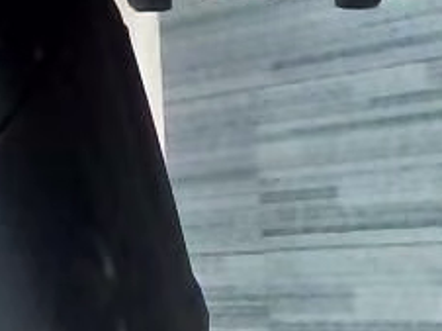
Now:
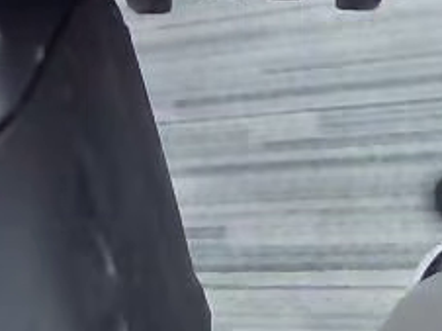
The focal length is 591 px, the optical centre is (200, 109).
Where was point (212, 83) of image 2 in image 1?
[308, 42]
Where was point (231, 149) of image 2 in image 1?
[335, 109]
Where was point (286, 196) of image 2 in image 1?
[399, 152]
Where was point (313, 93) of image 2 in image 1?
[419, 42]
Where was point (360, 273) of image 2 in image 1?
out of view
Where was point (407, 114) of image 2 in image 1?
out of view
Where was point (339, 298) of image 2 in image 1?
out of view
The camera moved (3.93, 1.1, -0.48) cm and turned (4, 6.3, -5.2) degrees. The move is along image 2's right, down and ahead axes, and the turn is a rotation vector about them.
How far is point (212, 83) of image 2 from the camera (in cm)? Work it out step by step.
Match in image 1: (308, 42)
Lens distortion: small
Corrected for the turn = (308, 42) rotated by (-4, -6.3, 5.2) degrees = (245, 91)
Shift in x = 245 − 212 = 33 px
Pixels from centre = 245 − 200 = 45 px
Depth = (focal length × move right − pixels from centre × move ahead) ÷ shift = (591 × 3.93 − 45 × (-0.48)) ÷ 33 = (2322.63 − (-21.6)) ÷ 33 = 2344.23 ÷ 33 = 71.0 cm
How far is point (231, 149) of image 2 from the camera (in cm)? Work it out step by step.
Match in image 1: (335, 109)
Lens distortion: small
Corrected for the turn = (335, 109) rotated by (-4, -6.3, 5.2) degrees = (266, 159)
Shift in x = 266 − 231 = 35 px
Pixels from centre = 266 − 200 = 66 px
Depth = (focal length × move right − pixels from centre × move ahead) ÷ shift = (591 × 3.93 − 66 × (-0.48)) ÷ 35 = (2322.63 − (-31.68)) ÷ 35 = 2354.31 ÷ 35 = 67.3 cm
